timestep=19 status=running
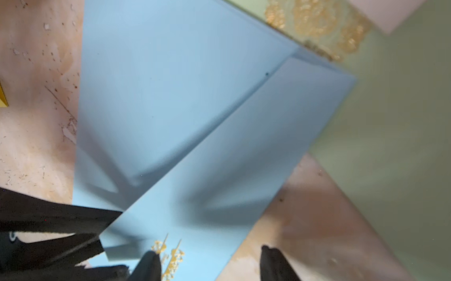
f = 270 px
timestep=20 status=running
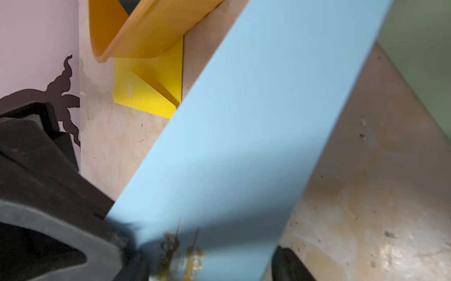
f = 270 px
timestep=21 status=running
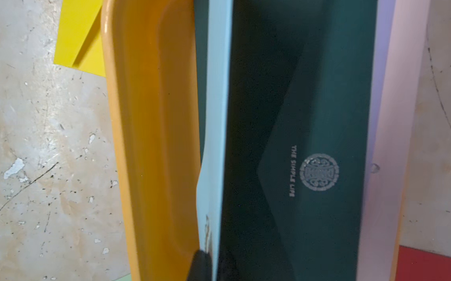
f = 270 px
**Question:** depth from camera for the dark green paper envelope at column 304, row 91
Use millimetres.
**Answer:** about 145 millimetres

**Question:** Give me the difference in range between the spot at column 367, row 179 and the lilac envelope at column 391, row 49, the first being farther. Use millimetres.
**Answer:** about 20 millimetres

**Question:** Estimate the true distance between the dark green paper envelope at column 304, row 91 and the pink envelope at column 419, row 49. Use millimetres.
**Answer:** about 57 millimetres

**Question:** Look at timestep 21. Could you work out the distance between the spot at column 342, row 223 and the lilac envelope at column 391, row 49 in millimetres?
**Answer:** about 92 millimetres

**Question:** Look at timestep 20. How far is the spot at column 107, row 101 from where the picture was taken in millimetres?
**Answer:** about 471 millimetres

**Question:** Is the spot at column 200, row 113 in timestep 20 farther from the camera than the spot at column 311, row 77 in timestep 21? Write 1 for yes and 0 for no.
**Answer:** 0

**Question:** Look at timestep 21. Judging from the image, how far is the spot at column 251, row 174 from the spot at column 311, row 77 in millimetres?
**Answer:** about 66 millimetres

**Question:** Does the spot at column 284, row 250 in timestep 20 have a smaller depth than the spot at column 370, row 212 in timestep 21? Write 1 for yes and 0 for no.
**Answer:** 1

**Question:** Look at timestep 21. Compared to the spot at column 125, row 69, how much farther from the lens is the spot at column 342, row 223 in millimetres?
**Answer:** about 21 millimetres

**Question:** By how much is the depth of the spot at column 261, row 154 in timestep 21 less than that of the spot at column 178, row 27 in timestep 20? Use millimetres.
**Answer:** 65 millimetres

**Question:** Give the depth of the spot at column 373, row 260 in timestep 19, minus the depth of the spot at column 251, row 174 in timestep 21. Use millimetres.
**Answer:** -81 millimetres

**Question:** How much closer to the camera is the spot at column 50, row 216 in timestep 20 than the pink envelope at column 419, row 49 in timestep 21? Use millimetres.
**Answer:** 46 millimetres

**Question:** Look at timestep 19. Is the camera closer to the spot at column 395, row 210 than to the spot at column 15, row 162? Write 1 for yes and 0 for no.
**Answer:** 1

